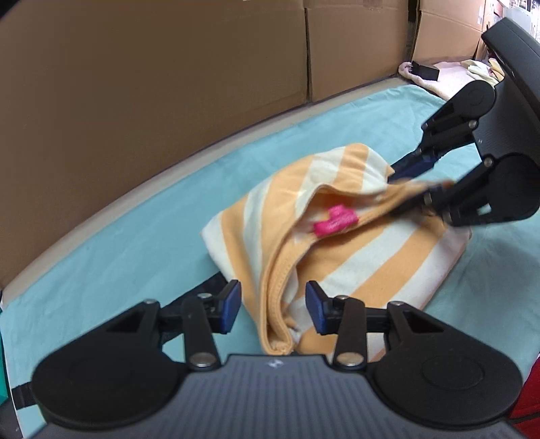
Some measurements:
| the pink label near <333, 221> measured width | 20 millimetres |
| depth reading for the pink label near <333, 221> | 187 millimetres |
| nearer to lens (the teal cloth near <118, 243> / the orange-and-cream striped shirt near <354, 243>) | the orange-and-cream striped shirt |
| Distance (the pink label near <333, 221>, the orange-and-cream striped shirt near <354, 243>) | 33 millimetres |
